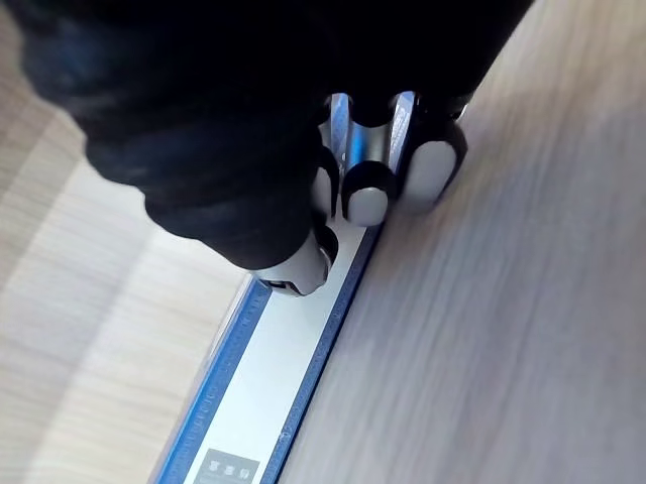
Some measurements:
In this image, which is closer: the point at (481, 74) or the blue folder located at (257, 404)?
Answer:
the point at (481, 74)
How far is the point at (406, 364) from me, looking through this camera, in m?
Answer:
0.099 metres
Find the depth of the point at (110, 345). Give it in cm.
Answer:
30.1 centimetres
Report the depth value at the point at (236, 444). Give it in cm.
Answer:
13.2 centimetres
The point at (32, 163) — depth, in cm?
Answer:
29.0 centimetres
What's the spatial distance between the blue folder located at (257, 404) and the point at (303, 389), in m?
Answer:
0.021 metres
